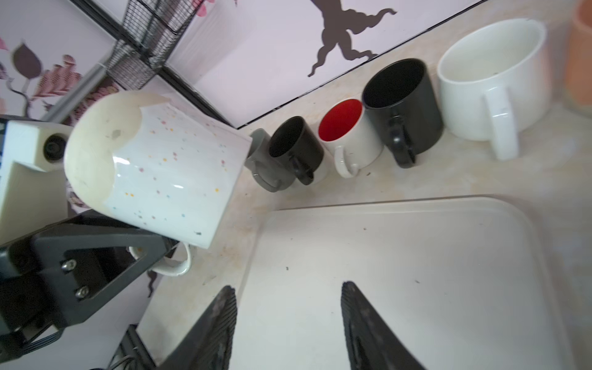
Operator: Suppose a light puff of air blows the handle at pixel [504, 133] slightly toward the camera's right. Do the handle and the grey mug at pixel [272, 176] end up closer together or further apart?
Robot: further apart
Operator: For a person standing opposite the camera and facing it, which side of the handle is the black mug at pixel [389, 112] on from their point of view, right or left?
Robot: right
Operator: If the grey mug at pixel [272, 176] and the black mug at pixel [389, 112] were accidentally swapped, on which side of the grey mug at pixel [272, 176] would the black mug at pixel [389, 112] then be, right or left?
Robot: left
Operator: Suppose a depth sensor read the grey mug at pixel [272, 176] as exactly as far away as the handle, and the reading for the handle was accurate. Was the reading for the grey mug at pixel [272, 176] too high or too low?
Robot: too low
